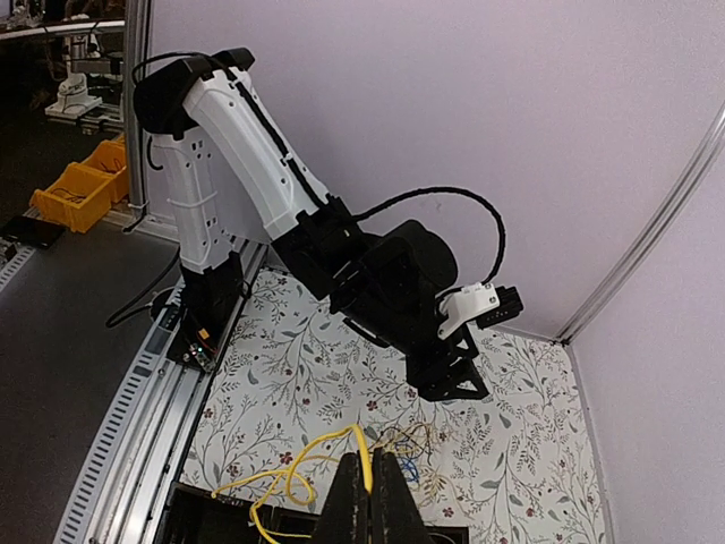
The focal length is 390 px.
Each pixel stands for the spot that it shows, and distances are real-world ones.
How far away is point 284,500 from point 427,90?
2.056 ft

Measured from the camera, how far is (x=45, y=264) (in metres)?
0.57

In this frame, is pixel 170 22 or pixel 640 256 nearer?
pixel 170 22

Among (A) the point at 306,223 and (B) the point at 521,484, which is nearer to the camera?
(A) the point at 306,223

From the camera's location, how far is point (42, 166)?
78.1 centimetres

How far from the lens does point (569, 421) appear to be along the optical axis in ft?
2.14

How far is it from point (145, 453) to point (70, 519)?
0.483 ft

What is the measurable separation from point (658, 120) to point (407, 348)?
23.17 inches

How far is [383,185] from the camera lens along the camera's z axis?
0.67 metres

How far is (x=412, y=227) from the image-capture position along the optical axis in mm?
339

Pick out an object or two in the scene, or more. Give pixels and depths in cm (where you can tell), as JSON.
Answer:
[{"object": "thin yellow cable", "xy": [298, 460]}, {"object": "floral-print table", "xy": [307, 375], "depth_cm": 59.5}]

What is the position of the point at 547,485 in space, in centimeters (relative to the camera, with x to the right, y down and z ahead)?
(31.5, 37.1, 54.1)

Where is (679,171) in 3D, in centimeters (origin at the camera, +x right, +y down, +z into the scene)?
(60.5, -18.8, 55.4)

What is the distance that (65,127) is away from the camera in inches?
36.48

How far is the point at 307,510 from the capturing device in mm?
439

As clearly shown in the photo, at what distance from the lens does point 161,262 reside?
667 millimetres

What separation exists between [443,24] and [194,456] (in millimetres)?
702
